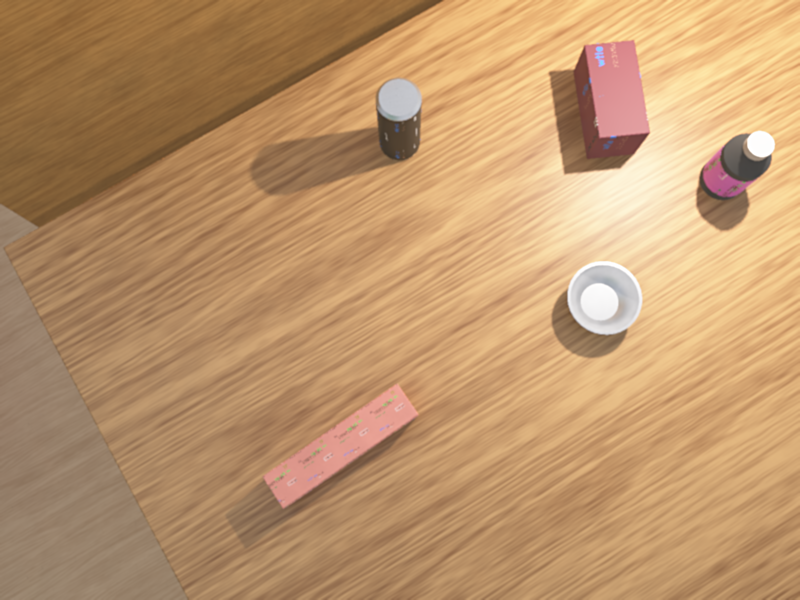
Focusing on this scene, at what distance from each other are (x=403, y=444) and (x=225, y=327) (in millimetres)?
264

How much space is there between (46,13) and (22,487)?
1348 mm

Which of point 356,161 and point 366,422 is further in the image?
point 356,161

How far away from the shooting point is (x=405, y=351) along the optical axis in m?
1.00

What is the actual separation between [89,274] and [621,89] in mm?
701

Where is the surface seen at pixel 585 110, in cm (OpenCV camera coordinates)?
(23.5, -24.1, 102.4)

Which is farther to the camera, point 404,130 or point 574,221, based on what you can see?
point 574,221

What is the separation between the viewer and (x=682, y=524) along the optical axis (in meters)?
0.95

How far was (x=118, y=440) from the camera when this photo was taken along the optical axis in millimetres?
981

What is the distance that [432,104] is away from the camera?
1.06 m

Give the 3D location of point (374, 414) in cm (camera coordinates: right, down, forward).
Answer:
(-3.0, 13.4, 94.5)

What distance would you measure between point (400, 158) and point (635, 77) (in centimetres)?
30.5

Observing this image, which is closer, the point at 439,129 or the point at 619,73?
the point at 619,73

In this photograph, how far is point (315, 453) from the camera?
937mm

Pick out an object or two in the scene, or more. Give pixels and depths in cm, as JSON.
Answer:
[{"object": "bottle", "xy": [737, 165], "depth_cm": 94.4}, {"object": "bowl", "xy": [604, 298], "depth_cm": 100.4}]

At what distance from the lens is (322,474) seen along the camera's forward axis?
93.3 cm

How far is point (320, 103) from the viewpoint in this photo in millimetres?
1062

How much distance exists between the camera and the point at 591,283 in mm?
1006
